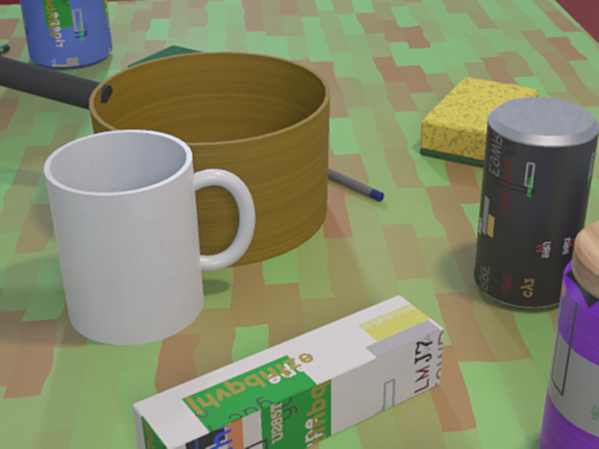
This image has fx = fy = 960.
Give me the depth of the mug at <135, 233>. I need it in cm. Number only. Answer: 54.9
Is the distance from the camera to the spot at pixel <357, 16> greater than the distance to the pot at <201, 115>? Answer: Yes.
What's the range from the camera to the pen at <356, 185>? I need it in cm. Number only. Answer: 74.7
